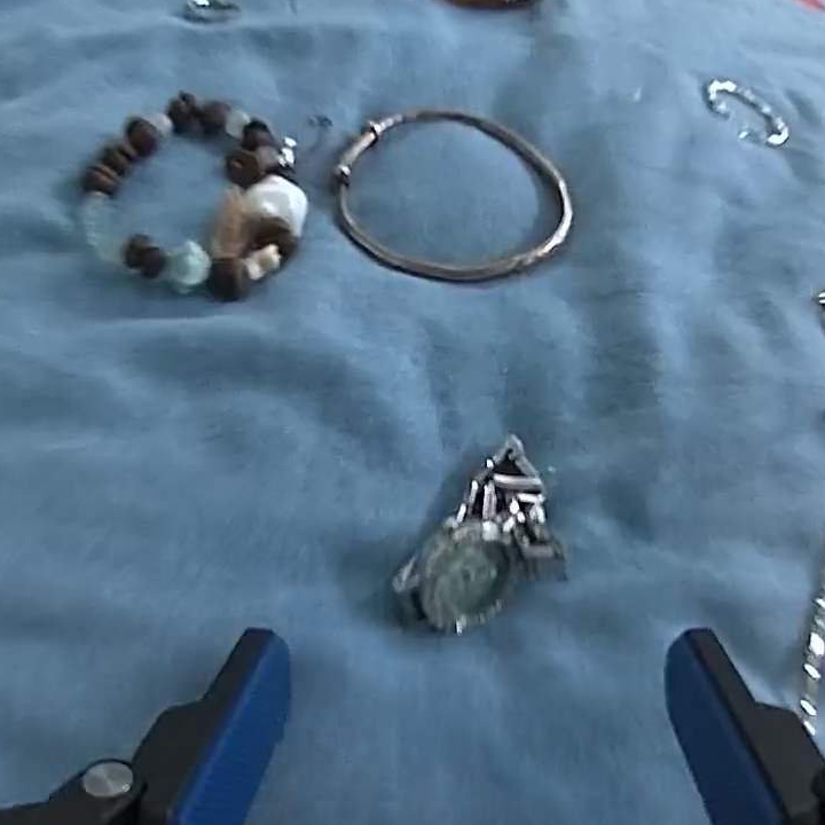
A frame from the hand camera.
Operator: Would you say the silver watch is wider than 1cm? Yes or no?
Robot: Yes.
Operator: What is the depth value of the silver watch? Use centimetres. Roughly is fine. Number only.
Robot: 14
